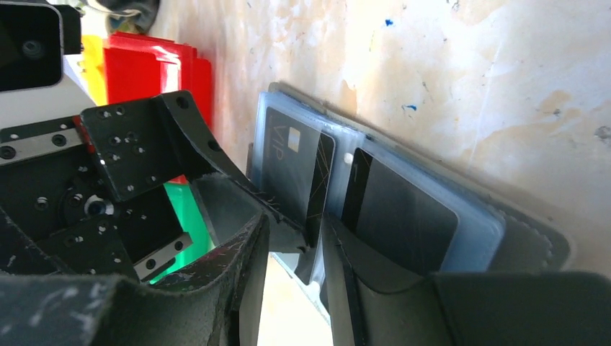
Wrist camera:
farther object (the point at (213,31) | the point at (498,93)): the point at (213,31)
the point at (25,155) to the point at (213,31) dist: 188 mm
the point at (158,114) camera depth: 183 mm
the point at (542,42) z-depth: 78 mm
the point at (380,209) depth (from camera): 122 mm
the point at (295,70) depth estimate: 172 mm
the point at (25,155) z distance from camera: 138 mm
